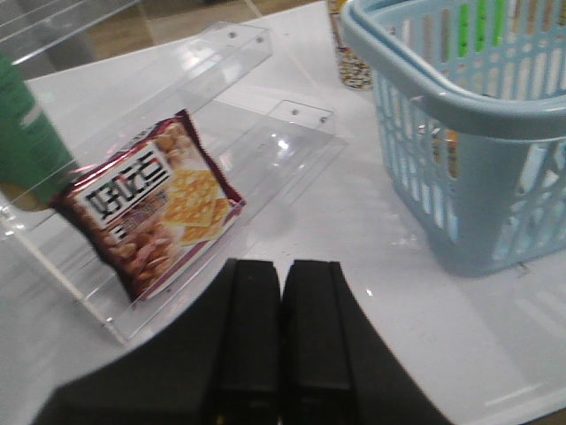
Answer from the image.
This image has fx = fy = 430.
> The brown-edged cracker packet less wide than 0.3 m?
yes
